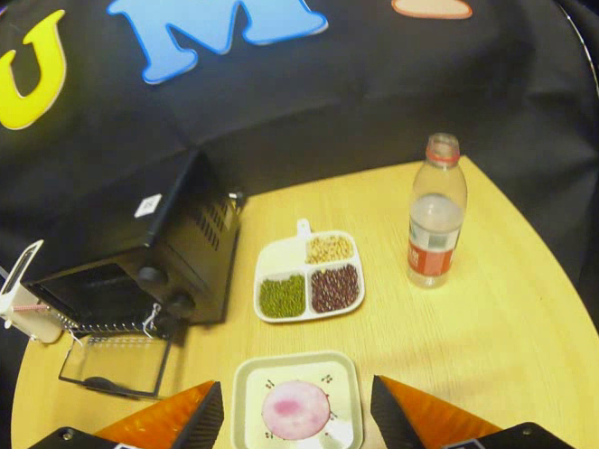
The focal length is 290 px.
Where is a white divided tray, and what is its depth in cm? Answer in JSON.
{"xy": [284, 264], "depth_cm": 44.2}
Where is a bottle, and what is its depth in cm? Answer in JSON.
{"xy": [440, 182], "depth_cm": 23.7}
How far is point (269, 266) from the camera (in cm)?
44.9
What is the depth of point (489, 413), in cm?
22.2
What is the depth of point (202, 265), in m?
0.378
